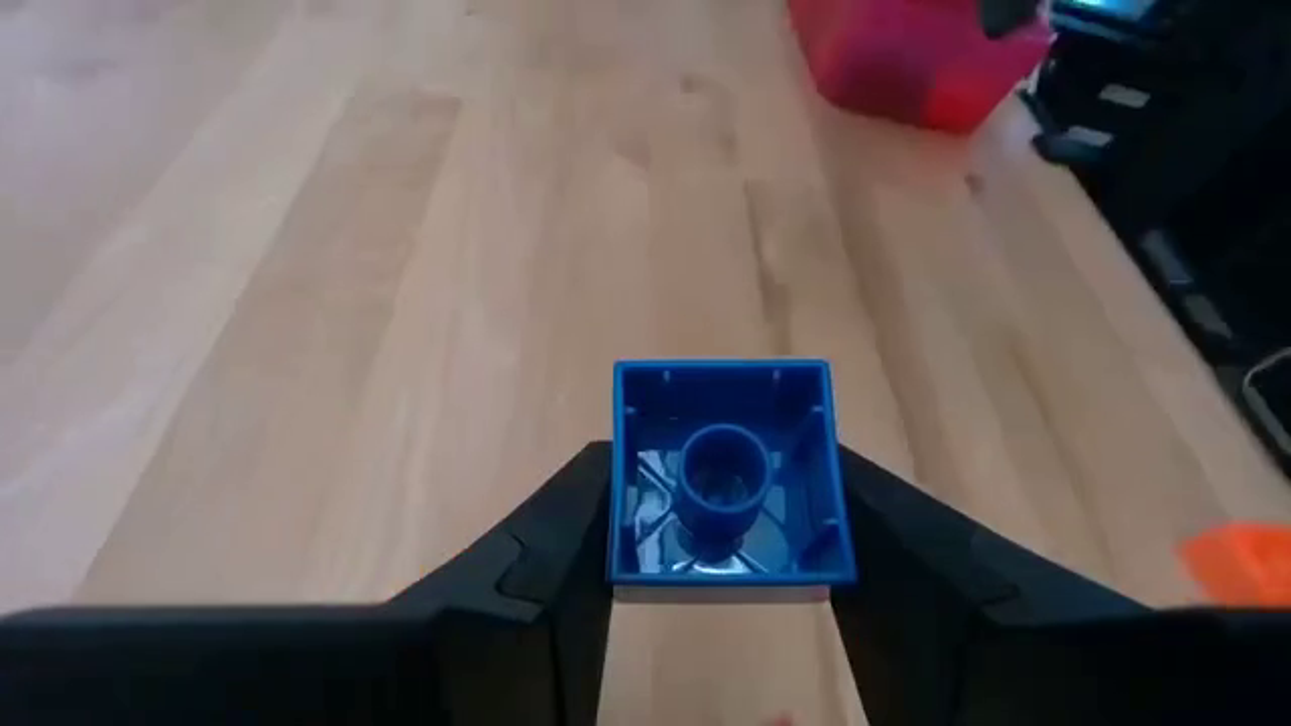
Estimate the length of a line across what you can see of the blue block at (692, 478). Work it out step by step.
Real size ≈ 3.1 cm
Edge pixels: (612, 478), (840, 478)
Apparent size = 840 - 612 = 228 px
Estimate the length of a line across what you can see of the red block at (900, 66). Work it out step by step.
Real size ≈ 13.0 cm
Edge pixels: (809, 66), (1033, 66)
Apparent size = 1033 - 809 = 224 px
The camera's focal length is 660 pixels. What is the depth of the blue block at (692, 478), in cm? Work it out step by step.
Distance = focal length × real size / apparent size = 660 × 3.1 / 228 = 9.0 cm
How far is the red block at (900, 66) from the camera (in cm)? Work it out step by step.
Distance = focal length × real size / apparent size = 660 × 13.0 / 224 = 38.3 cm
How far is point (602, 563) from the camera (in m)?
0.09
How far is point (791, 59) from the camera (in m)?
0.43
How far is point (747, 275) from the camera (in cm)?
28.2
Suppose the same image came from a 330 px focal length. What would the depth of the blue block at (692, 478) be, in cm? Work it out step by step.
Distance = focal length × real size / apparent size = 330 × 3.1 / 228 = 4.5 cm
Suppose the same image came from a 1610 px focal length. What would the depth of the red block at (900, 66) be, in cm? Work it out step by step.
Distance = focal length × real size / apparent size = 1610 × 13.0 / 224 = 93.4 cm
